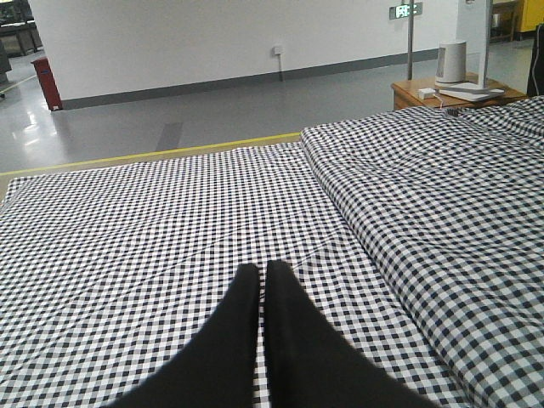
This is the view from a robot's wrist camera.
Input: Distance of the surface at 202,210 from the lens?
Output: 1135 mm
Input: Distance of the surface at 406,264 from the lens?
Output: 720 mm
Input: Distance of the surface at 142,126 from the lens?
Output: 3873 mm
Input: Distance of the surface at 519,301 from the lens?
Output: 590 mm
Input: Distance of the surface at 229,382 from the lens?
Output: 64 mm
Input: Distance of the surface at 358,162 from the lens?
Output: 1159 mm
